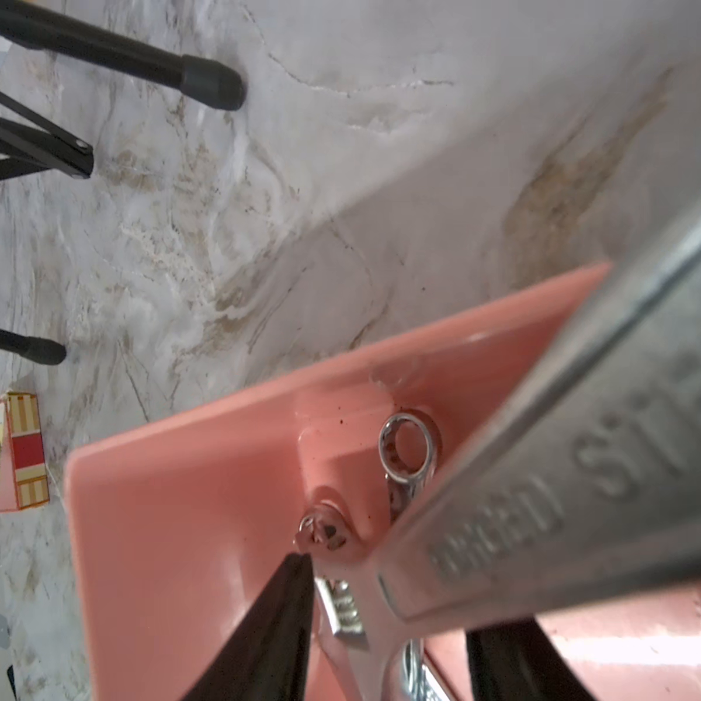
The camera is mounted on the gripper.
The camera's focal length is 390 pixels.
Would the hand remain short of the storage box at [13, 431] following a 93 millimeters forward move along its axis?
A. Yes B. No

A. Yes

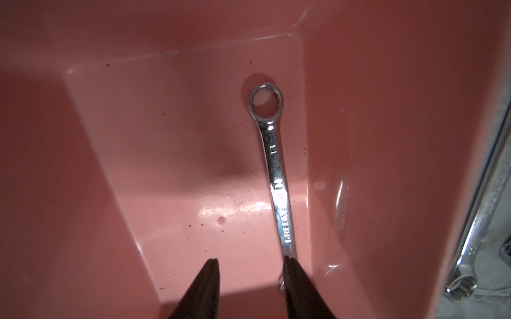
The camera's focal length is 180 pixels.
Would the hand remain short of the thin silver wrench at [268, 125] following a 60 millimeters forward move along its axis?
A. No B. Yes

A. No

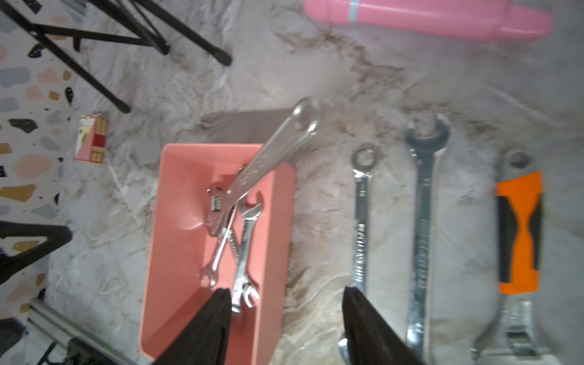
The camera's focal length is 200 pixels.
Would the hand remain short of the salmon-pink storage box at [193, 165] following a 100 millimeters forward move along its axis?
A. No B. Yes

B. Yes

